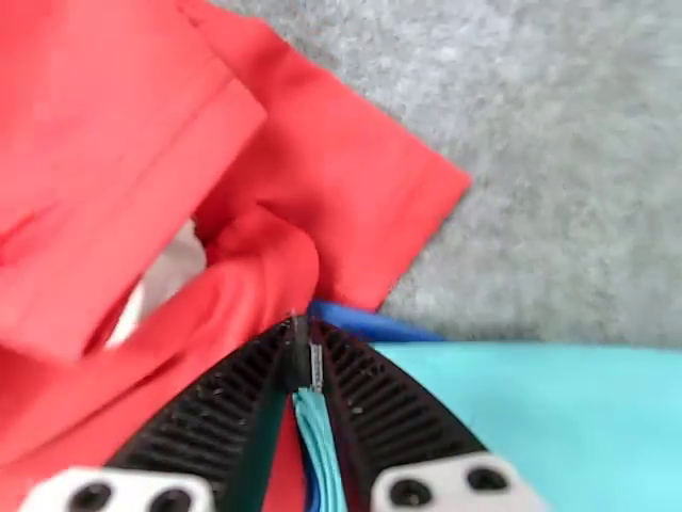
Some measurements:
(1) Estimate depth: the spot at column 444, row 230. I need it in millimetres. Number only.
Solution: 157
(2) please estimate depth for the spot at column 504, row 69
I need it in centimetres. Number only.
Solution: 14.5
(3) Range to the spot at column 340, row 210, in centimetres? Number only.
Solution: 15.3
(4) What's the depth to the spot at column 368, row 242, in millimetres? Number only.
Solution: 156
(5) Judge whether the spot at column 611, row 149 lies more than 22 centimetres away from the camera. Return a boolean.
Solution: False
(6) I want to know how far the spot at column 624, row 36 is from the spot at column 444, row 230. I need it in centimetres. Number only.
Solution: 7.6
